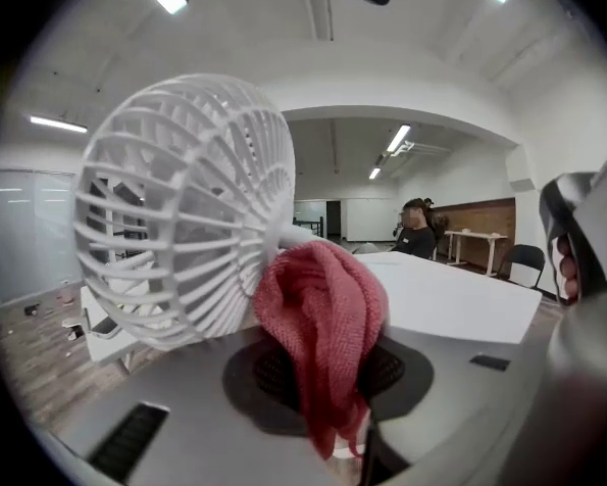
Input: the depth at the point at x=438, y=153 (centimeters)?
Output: 249.8 centimeters.
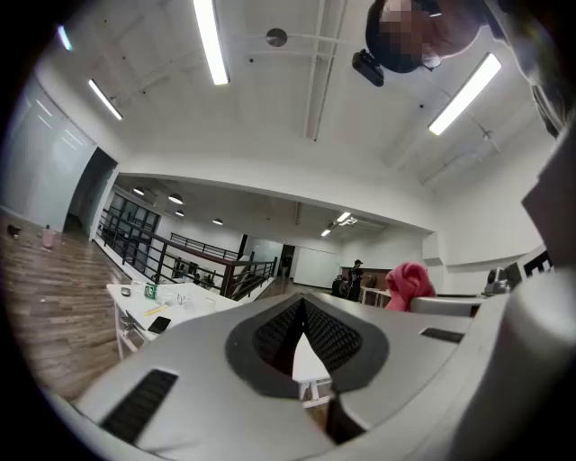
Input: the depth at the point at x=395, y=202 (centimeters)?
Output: 205.2 centimeters.
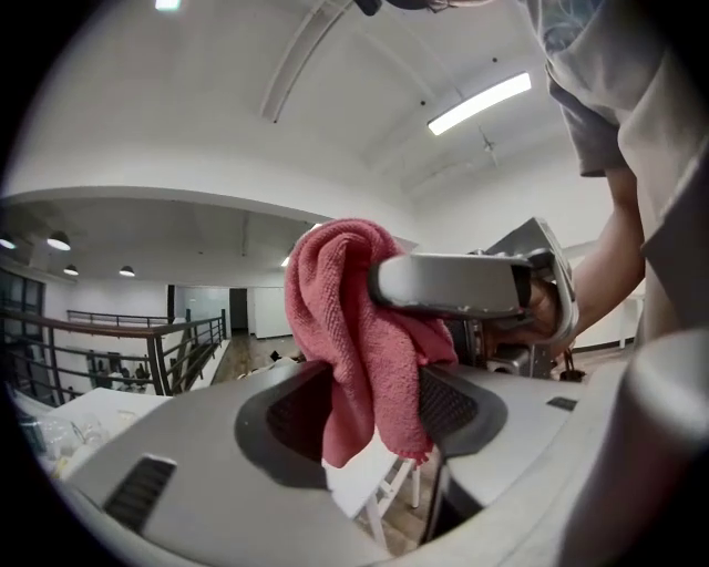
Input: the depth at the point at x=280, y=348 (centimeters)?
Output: 407.0 centimeters.
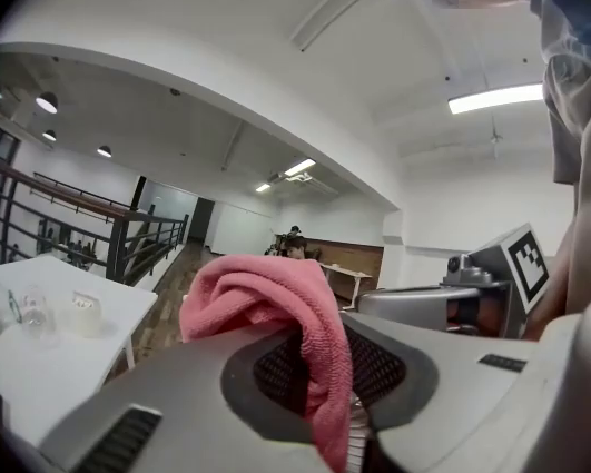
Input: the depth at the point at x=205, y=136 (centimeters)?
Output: 401.3 centimeters.
